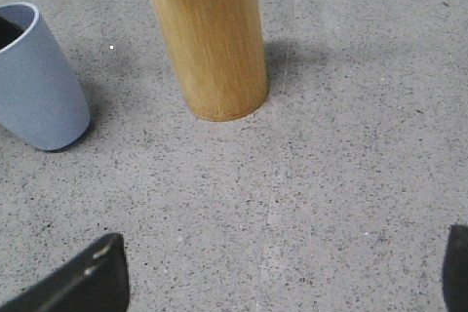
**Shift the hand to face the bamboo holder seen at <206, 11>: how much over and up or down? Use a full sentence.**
The lateral and vertical move bringing the gripper in line with the bamboo holder seen at <206, 11> is 6.0 cm to the left and 3.3 cm up.

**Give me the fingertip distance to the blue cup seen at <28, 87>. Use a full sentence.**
From the end effector fingertips to the blue cup seen at <28, 87> it is 30.9 cm.

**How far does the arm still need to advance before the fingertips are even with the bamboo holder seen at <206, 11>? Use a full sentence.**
The gripper's remaining advance to be level with the bamboo holder seen at <206, 11> is 25.2 cm.

